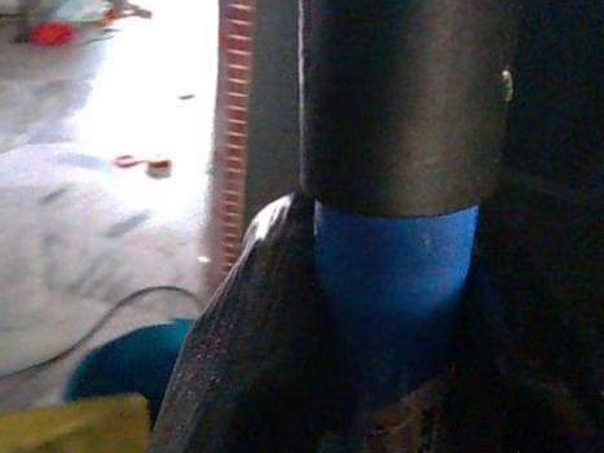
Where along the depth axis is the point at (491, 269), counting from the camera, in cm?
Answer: 6.6cm, roughly.
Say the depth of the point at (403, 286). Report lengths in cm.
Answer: Roughly 6.2cm.
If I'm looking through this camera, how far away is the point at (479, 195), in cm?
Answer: About 6.1cm from the camera.
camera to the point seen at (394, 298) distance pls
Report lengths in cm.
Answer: 6.3cm.
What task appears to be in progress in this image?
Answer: The specific task cannot be determined with certainty, but it appears to involve handling the dark and blue cylindrical object.
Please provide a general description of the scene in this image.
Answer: A dark cylindrical object with a blue section beneath it occupies the centre of the view, next to dark, fabric-like material. To the left is a brightly lit, pale floor with several small items on it, including some that are red. A teal rounded object, a thin dark cord and part of a yellowish object appear towards the lower left.
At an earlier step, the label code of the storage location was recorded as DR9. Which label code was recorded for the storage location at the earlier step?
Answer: The recorded label code was DR9.
